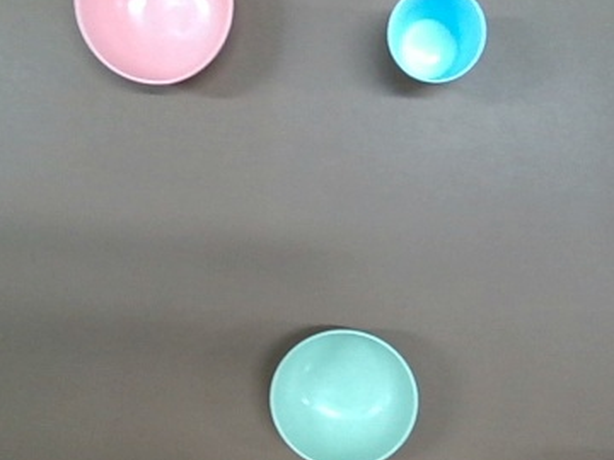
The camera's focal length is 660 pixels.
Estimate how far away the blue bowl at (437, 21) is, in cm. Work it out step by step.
Real size ≈ 8.2 cm
Edge pixels: (388, 33), (485, 33)
Size in pixels = 485 − 388 = 97 px
Depth = focal length × real size ÷ size in pixels = 660 × 8.2 ÷ 97 = 55.8 cm
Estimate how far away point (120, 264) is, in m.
0.65
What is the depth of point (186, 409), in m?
0.67
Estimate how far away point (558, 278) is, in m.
0.63
